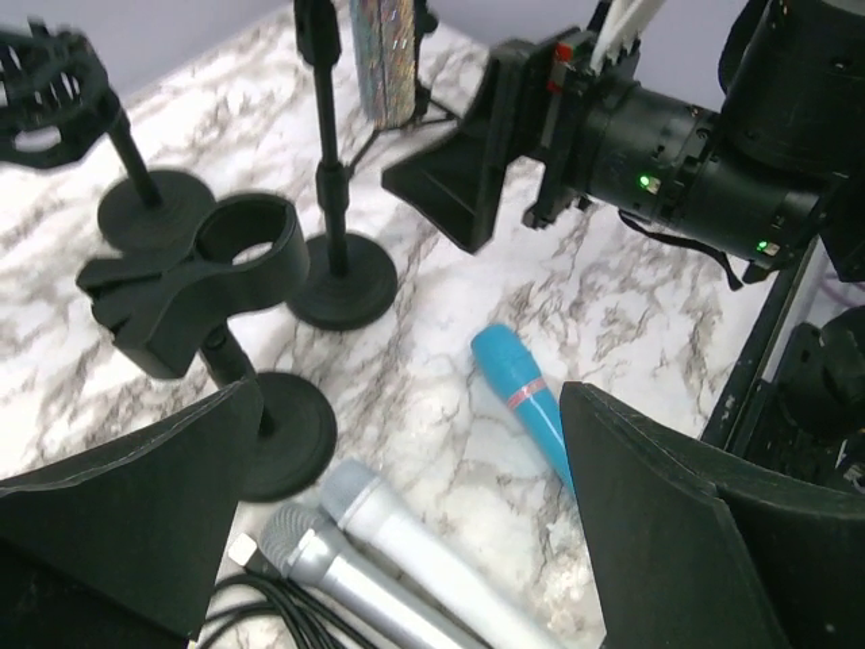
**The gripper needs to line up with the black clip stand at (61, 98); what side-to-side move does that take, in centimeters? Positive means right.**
-22.5

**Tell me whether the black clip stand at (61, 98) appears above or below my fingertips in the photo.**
Above

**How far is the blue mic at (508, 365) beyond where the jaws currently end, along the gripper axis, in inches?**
7.1

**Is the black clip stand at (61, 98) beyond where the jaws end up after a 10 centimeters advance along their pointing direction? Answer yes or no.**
Yes

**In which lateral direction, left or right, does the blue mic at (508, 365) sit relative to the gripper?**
right

